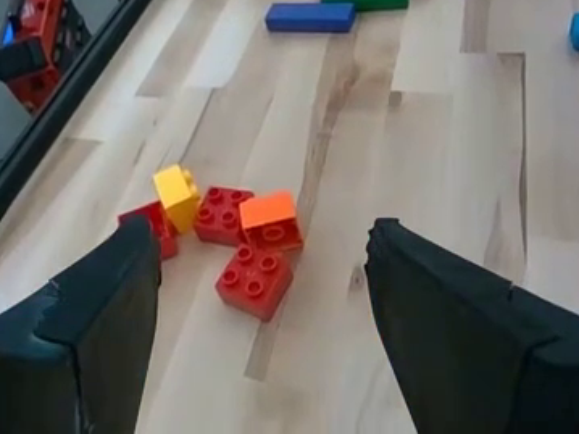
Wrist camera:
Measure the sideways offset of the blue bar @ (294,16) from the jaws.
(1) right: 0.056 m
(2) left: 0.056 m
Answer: 1
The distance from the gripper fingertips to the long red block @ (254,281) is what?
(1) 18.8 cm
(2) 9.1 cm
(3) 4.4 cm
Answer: 1
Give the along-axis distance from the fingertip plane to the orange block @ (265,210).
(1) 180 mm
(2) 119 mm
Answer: 1
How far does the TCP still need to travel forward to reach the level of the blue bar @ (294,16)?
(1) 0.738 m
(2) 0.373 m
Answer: 2
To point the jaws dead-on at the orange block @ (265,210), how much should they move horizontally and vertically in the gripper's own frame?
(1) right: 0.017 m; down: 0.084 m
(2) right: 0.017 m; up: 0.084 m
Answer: 1
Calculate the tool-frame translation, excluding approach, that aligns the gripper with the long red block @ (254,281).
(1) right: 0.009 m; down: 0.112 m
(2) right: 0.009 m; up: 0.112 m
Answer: 1
